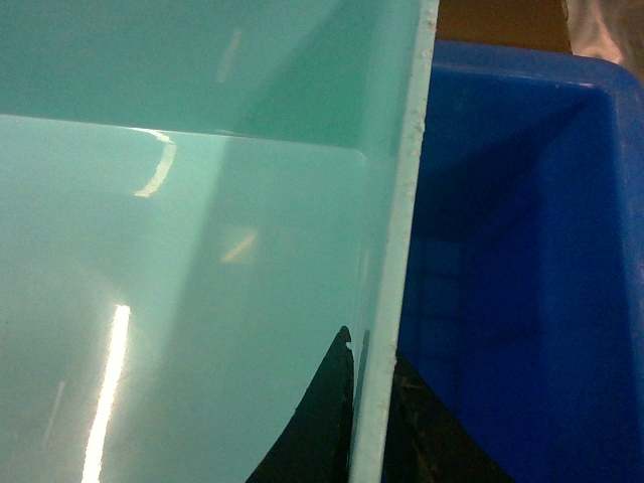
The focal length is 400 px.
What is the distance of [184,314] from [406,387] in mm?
111

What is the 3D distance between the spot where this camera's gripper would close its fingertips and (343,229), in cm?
7.8

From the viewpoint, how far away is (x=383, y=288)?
0.073 meters

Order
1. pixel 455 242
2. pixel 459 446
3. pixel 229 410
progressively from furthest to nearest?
pixel 455 242 → pixel 229 410 → pixel 459 446

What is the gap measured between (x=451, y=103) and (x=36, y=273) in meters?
0.192

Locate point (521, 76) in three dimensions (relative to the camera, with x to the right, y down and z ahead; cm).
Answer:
(8.2, -7.2, 16.8)

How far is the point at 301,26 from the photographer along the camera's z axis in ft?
0.427

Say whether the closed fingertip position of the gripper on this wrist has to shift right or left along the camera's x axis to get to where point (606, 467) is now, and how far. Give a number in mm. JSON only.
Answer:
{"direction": "right", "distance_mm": 82}

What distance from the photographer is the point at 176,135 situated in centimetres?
18.2

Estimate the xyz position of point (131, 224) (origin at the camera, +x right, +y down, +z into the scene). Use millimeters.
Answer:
(-83, -11, 172)

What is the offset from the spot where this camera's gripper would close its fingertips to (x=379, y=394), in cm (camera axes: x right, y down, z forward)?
(0.0, 0.2, -3.1)

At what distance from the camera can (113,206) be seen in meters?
0.176

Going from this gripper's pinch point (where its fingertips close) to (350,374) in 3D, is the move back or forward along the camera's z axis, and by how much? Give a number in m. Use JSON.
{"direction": "back", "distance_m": 0.021}

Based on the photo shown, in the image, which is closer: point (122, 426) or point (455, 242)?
point (122, 426)

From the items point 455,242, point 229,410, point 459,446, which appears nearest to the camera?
point 459,446

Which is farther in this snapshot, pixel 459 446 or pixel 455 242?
pixel 455 242

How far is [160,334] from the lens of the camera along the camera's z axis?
15.9cm

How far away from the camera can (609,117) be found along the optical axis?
0.527ft

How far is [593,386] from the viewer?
0.464 feet

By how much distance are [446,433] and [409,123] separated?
0.175ft

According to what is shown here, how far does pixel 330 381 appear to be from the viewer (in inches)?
3.10

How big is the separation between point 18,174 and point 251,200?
0.104 metres

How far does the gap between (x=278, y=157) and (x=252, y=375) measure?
0.094 meters

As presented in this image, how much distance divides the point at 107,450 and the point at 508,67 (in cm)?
22.0

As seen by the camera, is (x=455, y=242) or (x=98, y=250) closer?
(x=98, y=250)

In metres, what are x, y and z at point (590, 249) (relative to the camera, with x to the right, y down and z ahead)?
(0.102, 0.000, 0.155)

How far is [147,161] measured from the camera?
0.181 m
